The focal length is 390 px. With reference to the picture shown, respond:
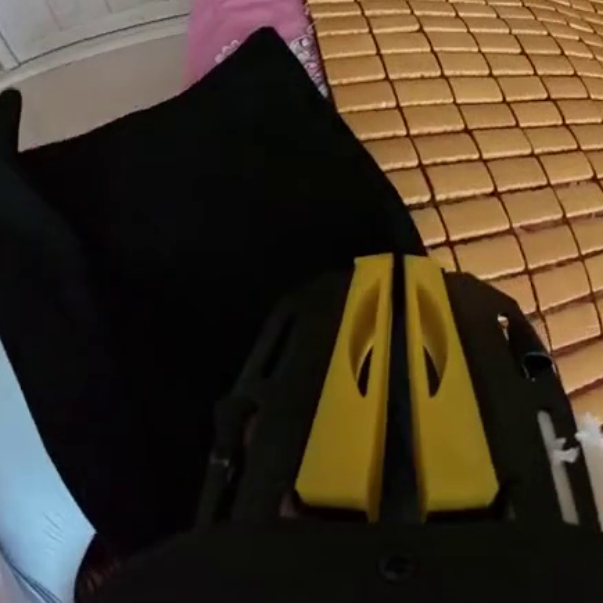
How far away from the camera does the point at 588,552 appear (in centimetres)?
3.9

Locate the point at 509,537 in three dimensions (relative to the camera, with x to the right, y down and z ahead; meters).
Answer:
(0.027, 0.035, 0.045)

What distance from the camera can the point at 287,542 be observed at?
5.2 cm

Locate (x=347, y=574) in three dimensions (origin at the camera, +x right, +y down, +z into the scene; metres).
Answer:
(0.004, 0.038, 0.047)

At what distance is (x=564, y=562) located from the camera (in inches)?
1.55

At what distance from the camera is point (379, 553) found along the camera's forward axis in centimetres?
4.9

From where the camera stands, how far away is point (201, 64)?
0.22 metres

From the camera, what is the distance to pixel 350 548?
0.05 metres

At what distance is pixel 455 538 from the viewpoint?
47 mm

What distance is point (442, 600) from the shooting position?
4.1 centimetres

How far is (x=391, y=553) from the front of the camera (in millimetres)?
48
